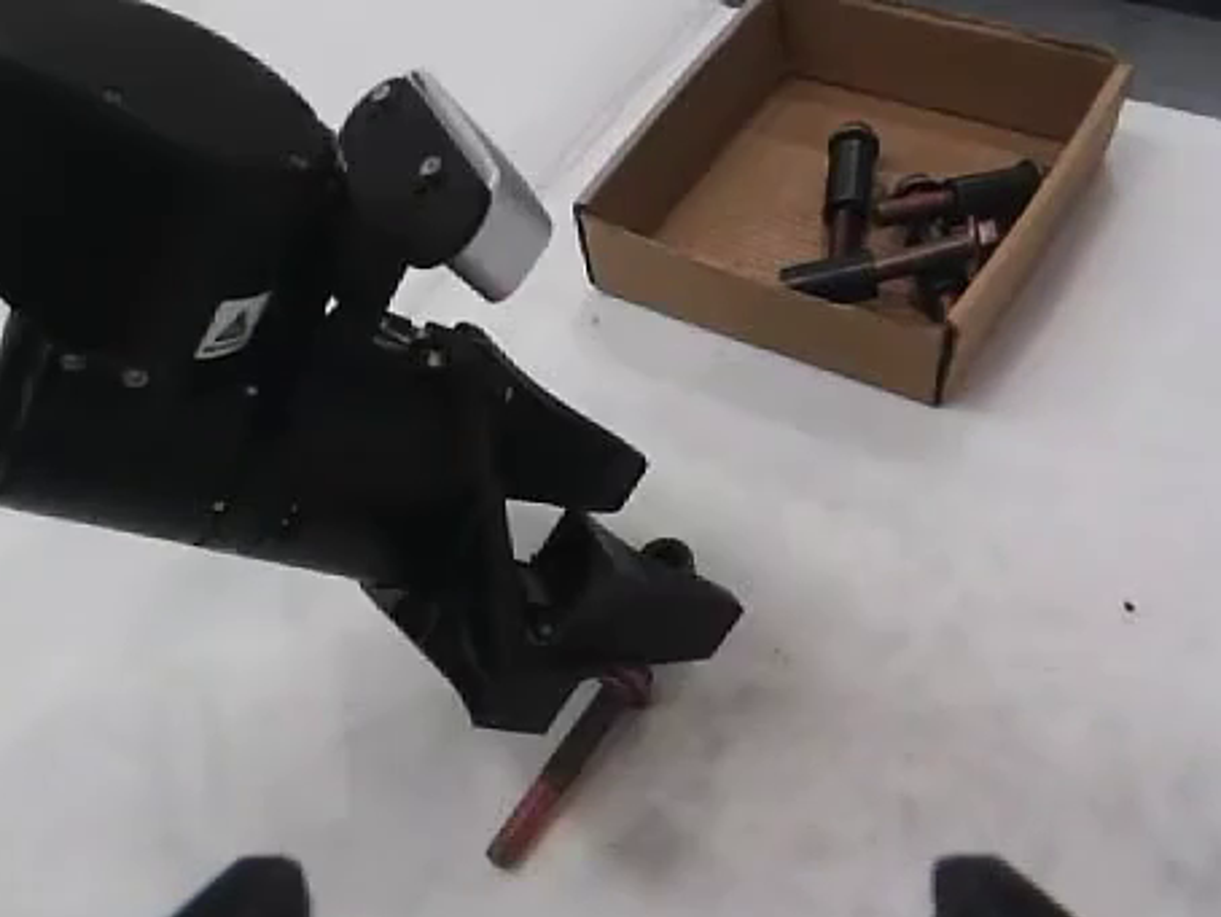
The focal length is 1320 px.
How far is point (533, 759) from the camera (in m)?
0.40
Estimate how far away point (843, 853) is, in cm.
37.2
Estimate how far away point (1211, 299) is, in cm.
47.4
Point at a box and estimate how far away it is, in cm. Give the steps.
Position in the image: (692, 221)
Opposite edges: (660, 105), (1047, 237)
Size in the image = sqrt((1047 - 660)^2 + (237 - 105)^2) = 409 px
Physical size: about 15.6 cm
Depth = focal length * physical size / size in the image = 1320 * 15.6 / 409 = 50.3 cm
